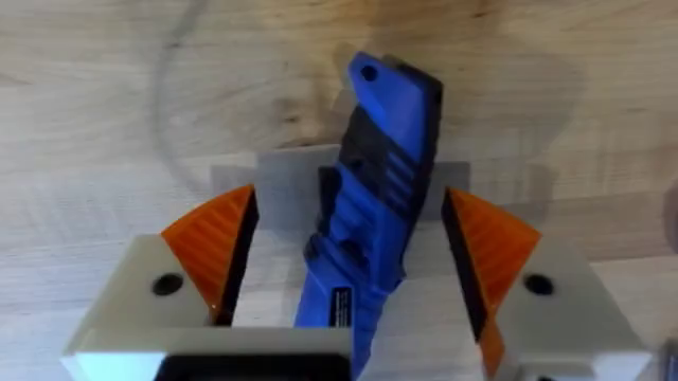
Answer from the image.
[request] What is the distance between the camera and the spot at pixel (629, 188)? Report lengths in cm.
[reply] 22.7 cm.
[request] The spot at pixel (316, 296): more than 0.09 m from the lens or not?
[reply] Yep.
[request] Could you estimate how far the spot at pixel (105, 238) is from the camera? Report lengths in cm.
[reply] 22.9 cm.
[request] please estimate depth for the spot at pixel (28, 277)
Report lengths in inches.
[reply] 9.4 in.
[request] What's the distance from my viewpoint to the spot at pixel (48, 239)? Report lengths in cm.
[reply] 22.9 cm.
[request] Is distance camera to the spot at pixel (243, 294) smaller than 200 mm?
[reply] Nope.
